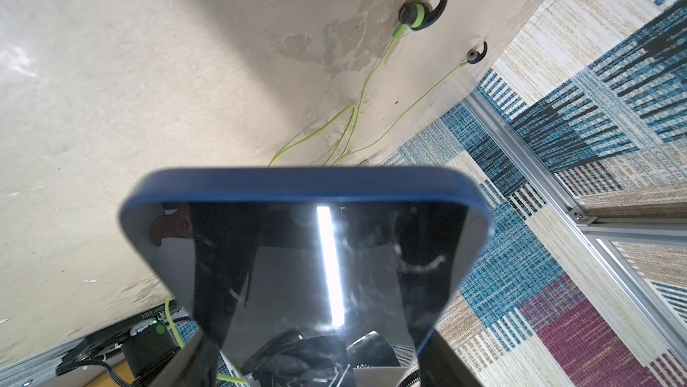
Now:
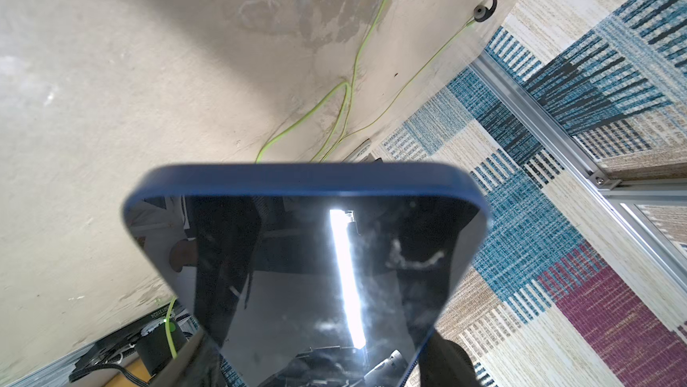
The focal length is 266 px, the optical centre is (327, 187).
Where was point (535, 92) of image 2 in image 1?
[521, 130]
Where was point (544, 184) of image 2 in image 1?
[528, 216]
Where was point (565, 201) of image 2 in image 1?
[547, 233]
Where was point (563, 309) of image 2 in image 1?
[543, 339]
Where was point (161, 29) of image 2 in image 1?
[225, 49]
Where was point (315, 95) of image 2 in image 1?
[327, 113]
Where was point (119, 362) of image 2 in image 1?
[104, 361]
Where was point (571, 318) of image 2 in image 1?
[551, 348]
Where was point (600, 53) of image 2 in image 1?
[577, 100]
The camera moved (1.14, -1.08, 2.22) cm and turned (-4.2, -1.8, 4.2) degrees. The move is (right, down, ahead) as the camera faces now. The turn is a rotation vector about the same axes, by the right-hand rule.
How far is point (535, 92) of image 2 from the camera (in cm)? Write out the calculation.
Same point in image 1: (521, 130)
Lens distortion: small
Corrected for the turn = (521, 130) rotated by (4.2, 1.8, -4.2) degrees = (533, 92)
Disparity in x = 533 − 535 = -2 px, too small to triangulate
Depth ≈ 53.9 cm
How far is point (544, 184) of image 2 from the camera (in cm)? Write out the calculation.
Same point in image 1: (528, 216)
Lens distortion: small
Corrected for the turn = (528, 216) rotated by (4.2, 1.8, -4.2) degrees = (542, 181)
Disparity in y = 181 − 184 = -3 px, too small to triangulate
Depth ≈ 57.8 cm
